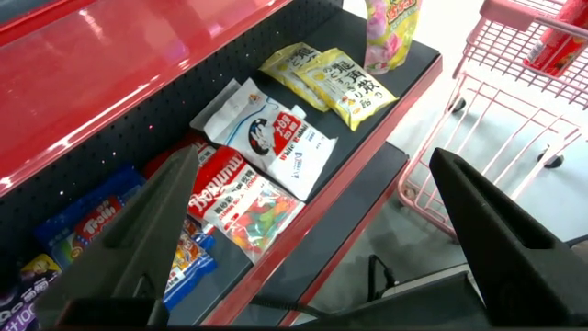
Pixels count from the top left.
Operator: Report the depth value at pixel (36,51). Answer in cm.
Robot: approximately 10 centimetres
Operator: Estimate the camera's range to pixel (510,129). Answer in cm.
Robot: approximately 117 centimetres
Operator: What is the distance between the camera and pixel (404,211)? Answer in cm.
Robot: approximately 101 centimetres
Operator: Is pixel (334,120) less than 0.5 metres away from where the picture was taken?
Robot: no
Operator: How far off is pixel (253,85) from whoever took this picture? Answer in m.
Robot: approximately 0.58 metres
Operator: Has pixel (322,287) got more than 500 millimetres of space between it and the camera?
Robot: yes
